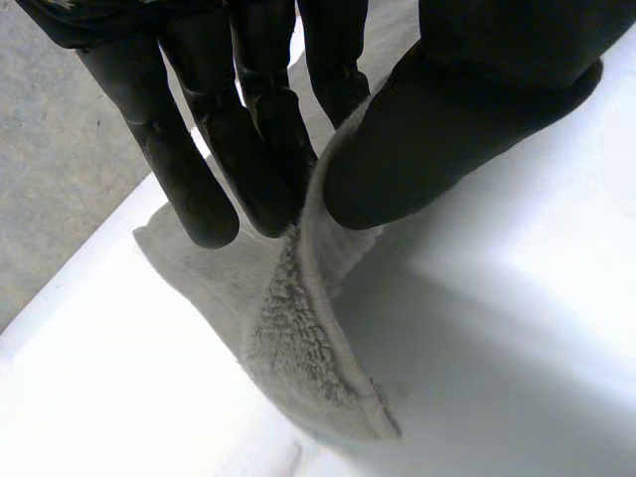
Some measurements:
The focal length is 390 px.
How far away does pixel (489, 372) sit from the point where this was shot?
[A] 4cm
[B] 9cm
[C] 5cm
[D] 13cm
[D]
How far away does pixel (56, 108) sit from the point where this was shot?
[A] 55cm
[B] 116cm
[A]
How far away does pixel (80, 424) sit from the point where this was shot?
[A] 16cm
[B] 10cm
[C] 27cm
[C]
